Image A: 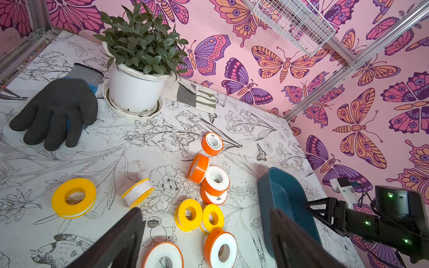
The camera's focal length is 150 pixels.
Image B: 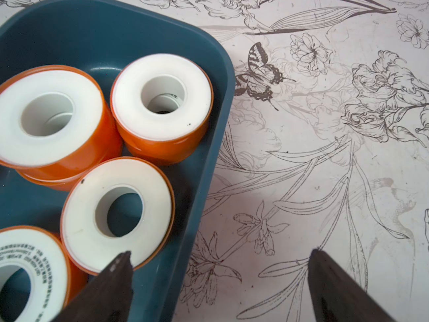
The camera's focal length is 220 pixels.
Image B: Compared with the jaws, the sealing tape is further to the left in the image.
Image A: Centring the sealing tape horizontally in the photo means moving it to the right.
